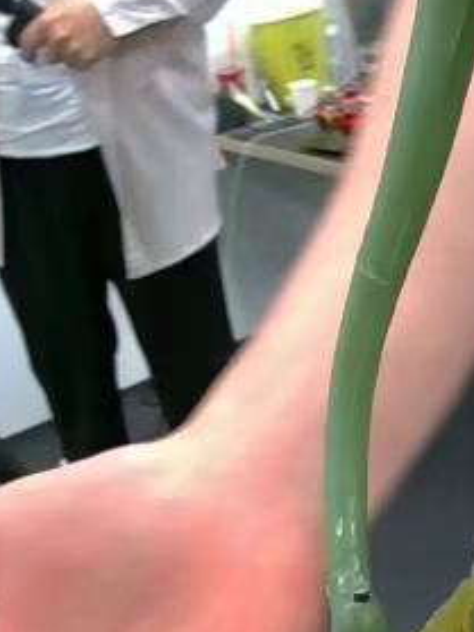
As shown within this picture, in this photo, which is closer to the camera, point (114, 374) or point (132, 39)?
point (132, 39)

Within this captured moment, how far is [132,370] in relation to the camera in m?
2.627

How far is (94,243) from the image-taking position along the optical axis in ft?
5.335

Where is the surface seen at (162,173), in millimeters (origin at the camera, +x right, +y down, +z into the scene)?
(-119, -230, 1530)

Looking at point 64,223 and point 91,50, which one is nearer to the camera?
point 91,50

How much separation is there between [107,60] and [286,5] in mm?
1295

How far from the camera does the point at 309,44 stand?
8.000 feet

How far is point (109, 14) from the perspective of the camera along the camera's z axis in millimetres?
1282

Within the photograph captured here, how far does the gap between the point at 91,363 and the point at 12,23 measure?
2.257 ft

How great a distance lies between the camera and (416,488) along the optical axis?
1.992 metres

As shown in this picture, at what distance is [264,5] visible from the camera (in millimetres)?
2549

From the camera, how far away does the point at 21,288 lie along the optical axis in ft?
5.468

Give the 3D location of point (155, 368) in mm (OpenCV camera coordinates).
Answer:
(-152, 102, 1721)

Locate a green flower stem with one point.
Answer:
(404,200)

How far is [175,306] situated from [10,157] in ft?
1.194

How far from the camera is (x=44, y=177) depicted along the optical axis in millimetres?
1523

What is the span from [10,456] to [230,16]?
1664mm
